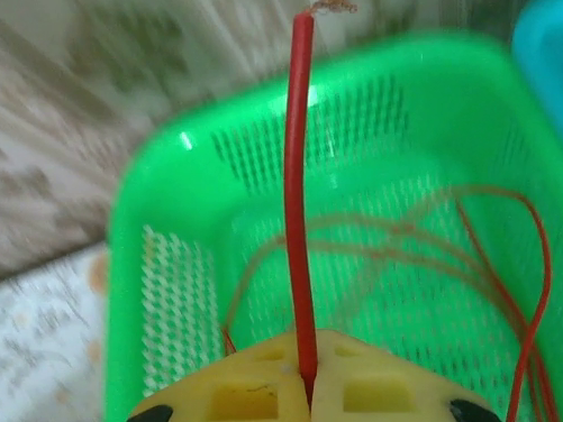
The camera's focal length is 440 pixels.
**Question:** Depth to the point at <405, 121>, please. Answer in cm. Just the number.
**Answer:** 29.9

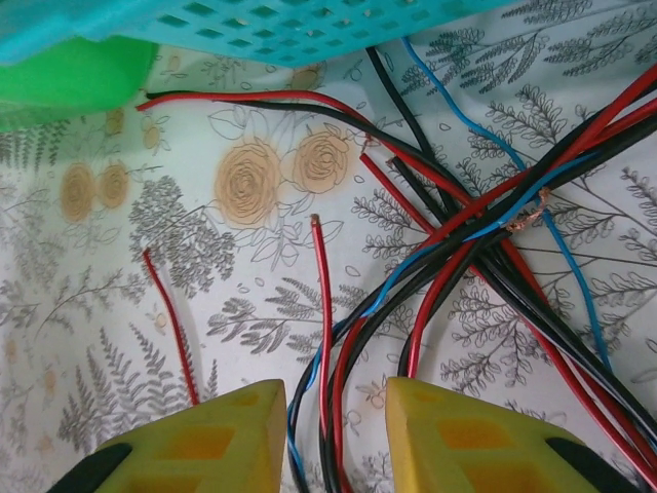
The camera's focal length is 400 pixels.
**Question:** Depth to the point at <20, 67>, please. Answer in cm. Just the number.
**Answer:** 16.1

